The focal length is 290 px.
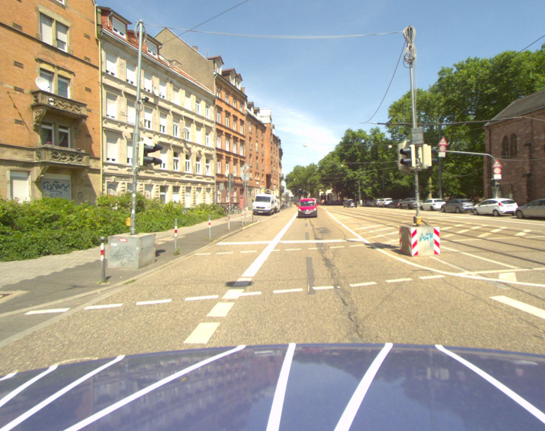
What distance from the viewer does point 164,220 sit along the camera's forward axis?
15699mm

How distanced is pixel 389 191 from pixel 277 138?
27.4m

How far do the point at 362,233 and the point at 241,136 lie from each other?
33550mm

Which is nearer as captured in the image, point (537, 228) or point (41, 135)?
point (537, 228)

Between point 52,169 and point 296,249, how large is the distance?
1842 cm

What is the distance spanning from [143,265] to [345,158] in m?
71.9

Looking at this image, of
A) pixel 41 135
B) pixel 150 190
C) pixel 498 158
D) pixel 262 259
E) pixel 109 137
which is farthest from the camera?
pixel 498 158

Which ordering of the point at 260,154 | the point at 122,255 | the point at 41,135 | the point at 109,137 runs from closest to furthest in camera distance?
the point at 122,255
the point at 41,135
the point at 109,137
the point at 260,154

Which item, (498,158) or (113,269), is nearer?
(113,269)

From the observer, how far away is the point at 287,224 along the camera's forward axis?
68.3ft

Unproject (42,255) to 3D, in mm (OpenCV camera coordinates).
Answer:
(-6323, 1084, 8473)

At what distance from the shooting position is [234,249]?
10245mm

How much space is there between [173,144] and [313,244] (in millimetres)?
23585

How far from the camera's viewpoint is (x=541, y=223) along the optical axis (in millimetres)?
16719

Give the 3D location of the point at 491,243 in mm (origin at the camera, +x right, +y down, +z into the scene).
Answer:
(7686, 984, 9514)

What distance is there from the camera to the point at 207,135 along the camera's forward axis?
118 feet

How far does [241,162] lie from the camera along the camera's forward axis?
43023 mm

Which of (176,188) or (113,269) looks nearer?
(113,269)

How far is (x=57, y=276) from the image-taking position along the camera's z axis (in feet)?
22.7

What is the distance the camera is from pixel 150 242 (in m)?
7.40

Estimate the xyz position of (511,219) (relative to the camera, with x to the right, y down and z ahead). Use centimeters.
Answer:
(1778, 30, 1993)

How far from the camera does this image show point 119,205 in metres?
16.7

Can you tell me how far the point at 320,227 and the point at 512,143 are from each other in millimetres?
26027
